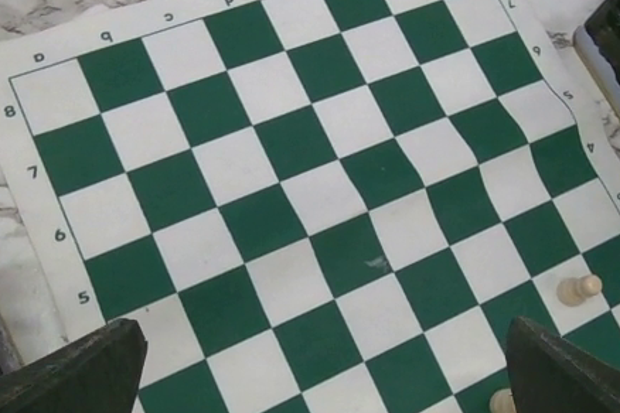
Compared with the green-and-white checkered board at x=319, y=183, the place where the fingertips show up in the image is lower.
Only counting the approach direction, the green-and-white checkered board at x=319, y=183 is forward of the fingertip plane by 0.17 metres.
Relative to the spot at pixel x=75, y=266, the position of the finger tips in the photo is lower.
